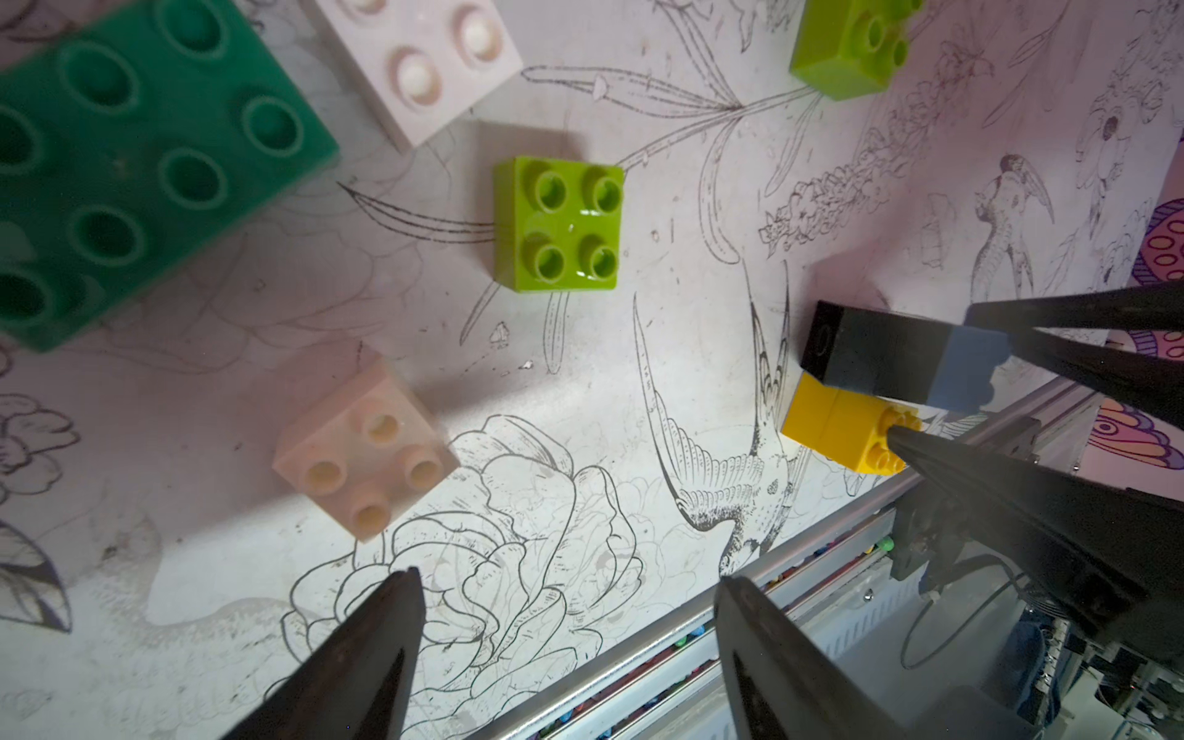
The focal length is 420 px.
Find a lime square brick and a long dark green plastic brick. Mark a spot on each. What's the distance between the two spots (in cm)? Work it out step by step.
Lime square brick: at (853, 39), depth ≈ 13.7 cm
Long dark green plastic brick: at (162, 129), depth ≈ 7.2 cm
Gap across the image ≈ 17.6 cm
Depth gap = 13.7 − 7.2 = 6.5 cm
Distance = √(gap across the image² + depth gap²) = √(17.6² + 6.5²) = 18.8 cm
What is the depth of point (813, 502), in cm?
24.7
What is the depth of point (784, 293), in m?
0.186
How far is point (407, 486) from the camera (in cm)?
11.1
